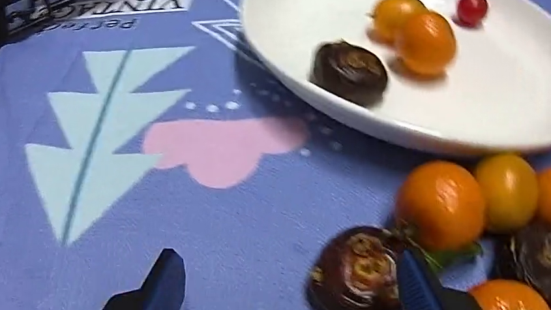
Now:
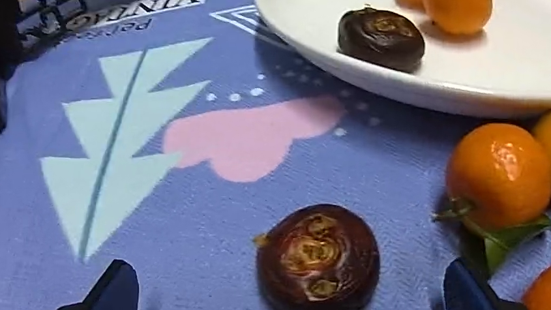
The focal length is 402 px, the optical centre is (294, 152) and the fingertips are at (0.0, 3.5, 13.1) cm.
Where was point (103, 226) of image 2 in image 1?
[85, 215]
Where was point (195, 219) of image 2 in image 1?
[170, 217]
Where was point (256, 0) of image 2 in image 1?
[240, 18]
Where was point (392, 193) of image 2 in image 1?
[345, 211]
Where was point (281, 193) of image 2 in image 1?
[249, 201]
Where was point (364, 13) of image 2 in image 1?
[339, 47]
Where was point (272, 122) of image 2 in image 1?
[244, 136]
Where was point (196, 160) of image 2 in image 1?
[174, 163]
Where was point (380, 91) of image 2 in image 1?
[343, 120]
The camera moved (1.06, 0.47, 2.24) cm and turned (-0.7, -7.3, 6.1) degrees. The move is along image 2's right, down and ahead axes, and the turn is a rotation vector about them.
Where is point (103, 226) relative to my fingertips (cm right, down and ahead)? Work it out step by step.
In image 1: (85, 215)
Lens distortion: too large to triangulate
Depth by eye ≈ 16.4 cm
Right of the camera ≈ -8.6 cm
Down from the camera ≈ 3.3 cm
Offset = (right, down, depth) - fingertips = (-8.6, 3.3, 16.4) - (0.0, 3.5, 13.1) = (-8.6, -0.2, 3.3) cm
Is that point where the fingertips would close? no
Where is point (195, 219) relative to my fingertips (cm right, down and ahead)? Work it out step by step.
In image 1: (170, 217)
Lens distortion: small
Corrected for the turn = (170, 217) rotated by (0.7, 7.3, -6.1) degrees = (231, 220)
Shift in x = 231 - 195 = 36 px
Pixels from centre = 231 - 294 = -63 px
Depth = (focal length * move right - pixels from centre * move ahead) / shift = (402 * 1.06 - (-63) * 2.24) / 36 = (426.12 - (-141.12)) / 36 = 567.24 / 36 = 15.8 cm
Right of the camera = (x - centre x) * depth / focal length = (195 - 294) * 15.8 / 402 = -3.9 cm
Down from the camera = (y - centre y) * depth / focal length = (219 - 152) * 15.8 / 402 = 2.6 cm
Offset = (right, down, depth) - fingertips = (-3.9, 2.6, 15.8) - (0.0, 3.5, 13.1) = (-3.9, -0.9, 2.7) cm
Is that point where the fingertips would close? no
